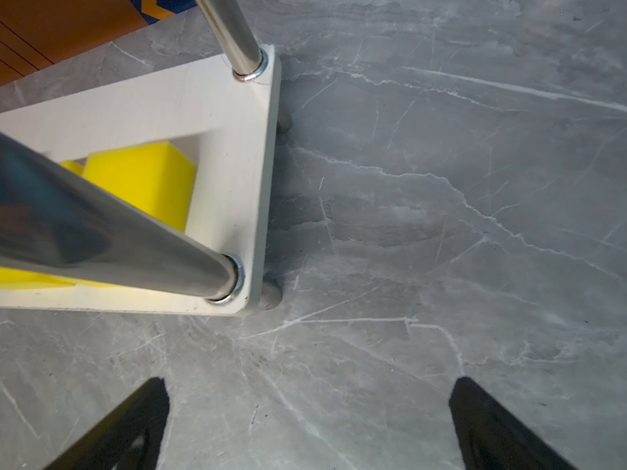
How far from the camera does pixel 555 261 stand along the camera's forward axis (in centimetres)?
18.2

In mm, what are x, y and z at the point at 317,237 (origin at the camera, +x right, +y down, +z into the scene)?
(3, 2, 234)

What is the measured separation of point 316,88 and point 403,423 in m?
0.275

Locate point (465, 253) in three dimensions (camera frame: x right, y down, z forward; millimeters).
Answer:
(107, 12, 199)

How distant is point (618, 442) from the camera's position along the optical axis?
152 mm

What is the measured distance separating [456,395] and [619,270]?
163mm

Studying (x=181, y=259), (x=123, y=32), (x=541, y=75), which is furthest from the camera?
(x=123, y=32)

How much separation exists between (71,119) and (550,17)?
0.440 metres

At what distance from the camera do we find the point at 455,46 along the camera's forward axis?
249 millimetres

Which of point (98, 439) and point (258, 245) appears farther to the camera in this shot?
point (258, 245)

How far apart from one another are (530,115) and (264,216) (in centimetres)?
21.3

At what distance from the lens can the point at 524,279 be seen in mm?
184

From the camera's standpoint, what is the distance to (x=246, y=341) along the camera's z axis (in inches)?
8.89

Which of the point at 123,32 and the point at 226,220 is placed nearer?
the point at 226,220

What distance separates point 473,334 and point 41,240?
0.714 ft

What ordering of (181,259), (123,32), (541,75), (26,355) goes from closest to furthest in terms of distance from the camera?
1. (181,259)
2. (541,75)
3. (26,355)
4. (123,32)

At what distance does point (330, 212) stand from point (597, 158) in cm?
18.9

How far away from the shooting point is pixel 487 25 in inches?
9.70

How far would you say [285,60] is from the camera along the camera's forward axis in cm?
30.4

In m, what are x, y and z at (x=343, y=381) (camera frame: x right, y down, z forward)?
(0.021, 0.096, 0.198)

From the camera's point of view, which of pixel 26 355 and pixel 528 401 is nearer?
pixel 528 401

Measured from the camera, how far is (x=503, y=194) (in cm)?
20.3

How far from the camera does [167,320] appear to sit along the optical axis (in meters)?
0.253
